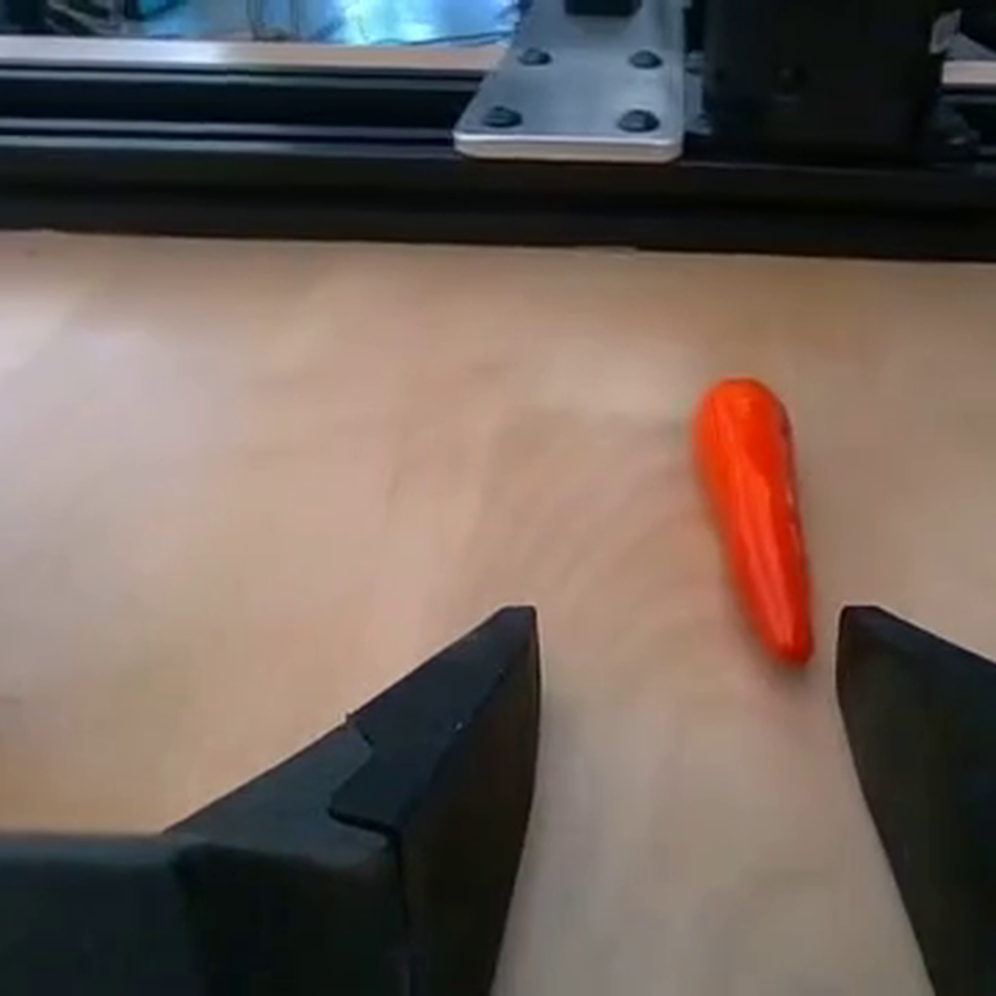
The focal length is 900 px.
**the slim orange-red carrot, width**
Approximately 1.2 cm.

